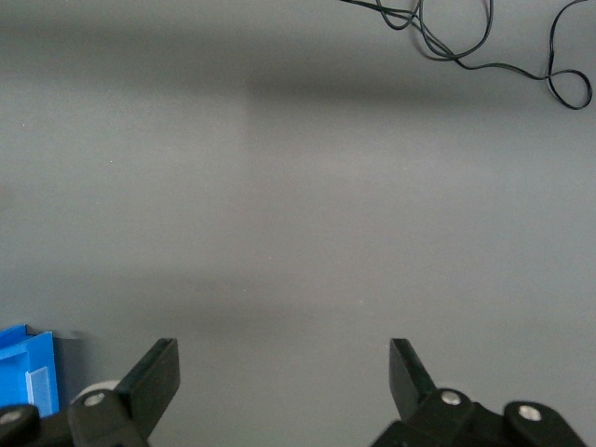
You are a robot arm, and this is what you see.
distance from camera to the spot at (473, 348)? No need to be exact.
59 centimetres.

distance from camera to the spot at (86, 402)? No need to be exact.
10 centimetres.

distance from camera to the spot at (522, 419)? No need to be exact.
9 centimetres.

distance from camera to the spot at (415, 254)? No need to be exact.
58 centimetres.

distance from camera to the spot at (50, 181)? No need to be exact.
58 centimetres.

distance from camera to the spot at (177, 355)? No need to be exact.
15 centimetres.

